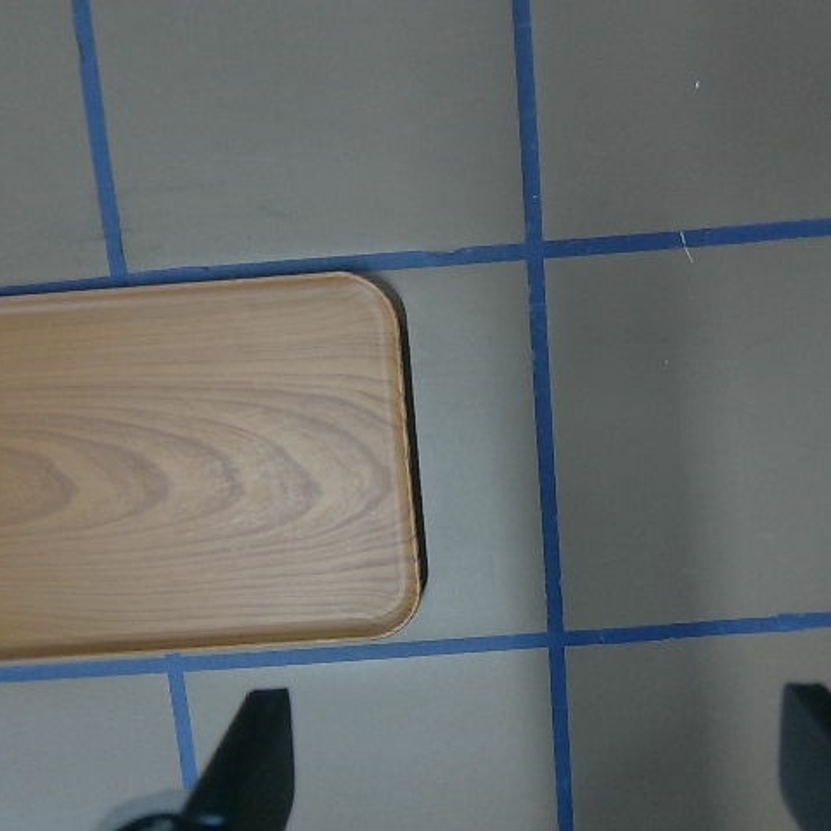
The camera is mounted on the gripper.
| the tray at x=161, y=468 ahead of fingertips along the tool axis | 13 inches |
| the tray at x=161, y=468 L/R of the jaws | left |
